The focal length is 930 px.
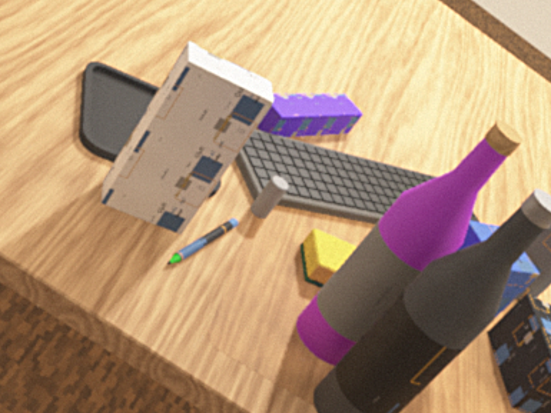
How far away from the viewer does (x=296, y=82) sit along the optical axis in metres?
1.410

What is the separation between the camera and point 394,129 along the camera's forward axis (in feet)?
4.872

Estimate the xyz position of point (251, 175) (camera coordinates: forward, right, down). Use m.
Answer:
(1.114, -0.029, -0.037)

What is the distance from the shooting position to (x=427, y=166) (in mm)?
1451

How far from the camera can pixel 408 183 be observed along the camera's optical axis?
132.8cm

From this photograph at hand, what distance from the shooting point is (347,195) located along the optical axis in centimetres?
120.2

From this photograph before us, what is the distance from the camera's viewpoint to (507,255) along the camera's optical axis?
77.4 cm

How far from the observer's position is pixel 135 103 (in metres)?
1.109

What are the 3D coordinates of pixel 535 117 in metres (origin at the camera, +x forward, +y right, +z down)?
(1.942, 0.549, -0.187)

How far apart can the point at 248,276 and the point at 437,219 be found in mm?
231

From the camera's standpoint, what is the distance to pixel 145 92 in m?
1.140

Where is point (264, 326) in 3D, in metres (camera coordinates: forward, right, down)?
(0.940, -0.011, 0.122)

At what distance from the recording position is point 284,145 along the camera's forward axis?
3.973 feet
